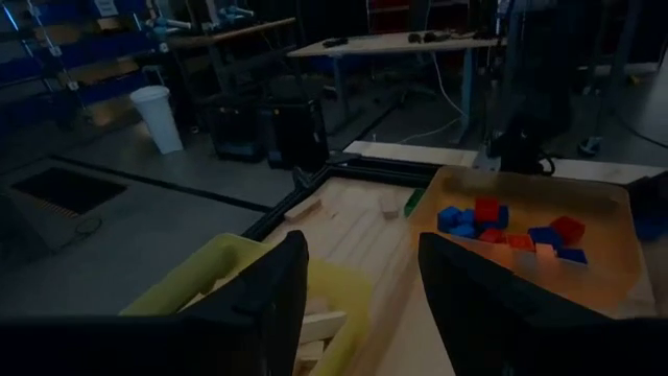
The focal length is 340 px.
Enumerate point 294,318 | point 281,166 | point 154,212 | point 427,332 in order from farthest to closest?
1. point 281,166
2. point 154,212
3. point 427,332
4. point 294,318

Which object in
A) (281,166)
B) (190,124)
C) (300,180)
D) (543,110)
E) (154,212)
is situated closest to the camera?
(543,110)

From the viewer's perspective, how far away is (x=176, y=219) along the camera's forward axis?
2.356 m

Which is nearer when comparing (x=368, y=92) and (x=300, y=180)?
(x=300, y=180)

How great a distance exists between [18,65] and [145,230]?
10.132 ft

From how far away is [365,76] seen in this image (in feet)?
14.184

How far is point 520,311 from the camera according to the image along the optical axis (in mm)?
60

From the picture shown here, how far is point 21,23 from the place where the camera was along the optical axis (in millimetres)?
3623

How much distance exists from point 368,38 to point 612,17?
184.4 centimetres

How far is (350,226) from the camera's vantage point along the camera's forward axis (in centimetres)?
59.0

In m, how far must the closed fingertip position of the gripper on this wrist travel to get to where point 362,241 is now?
0.445

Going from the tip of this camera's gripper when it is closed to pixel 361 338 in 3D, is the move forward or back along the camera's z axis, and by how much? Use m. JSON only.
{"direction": "forward", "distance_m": 0.285}

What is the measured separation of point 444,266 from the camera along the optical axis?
87 mm

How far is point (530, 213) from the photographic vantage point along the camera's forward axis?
534 millimetres

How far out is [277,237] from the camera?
23.19 inches

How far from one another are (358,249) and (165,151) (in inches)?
139.32

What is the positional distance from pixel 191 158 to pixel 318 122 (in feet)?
4.959

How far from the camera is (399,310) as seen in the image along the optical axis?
0.423m

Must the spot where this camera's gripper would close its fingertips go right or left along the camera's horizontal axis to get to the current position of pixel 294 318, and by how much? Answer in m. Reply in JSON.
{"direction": "left", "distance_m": 0.021}

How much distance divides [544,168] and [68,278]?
8.016 feet

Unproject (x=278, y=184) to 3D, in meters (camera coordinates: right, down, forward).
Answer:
(-0.444, -0.052, 2.589)

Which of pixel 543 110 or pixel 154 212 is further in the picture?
pixel 154 212

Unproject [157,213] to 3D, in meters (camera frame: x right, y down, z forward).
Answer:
(-1.317, 0.165, 2.470)

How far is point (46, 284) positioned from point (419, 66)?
11.682 feet

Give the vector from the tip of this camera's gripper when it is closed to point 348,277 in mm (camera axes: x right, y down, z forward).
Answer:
(4, 83, 291)

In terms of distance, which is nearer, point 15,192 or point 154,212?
point 154,212

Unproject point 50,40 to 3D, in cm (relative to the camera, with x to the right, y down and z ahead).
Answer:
(-324.8, -171.6, 380.2)
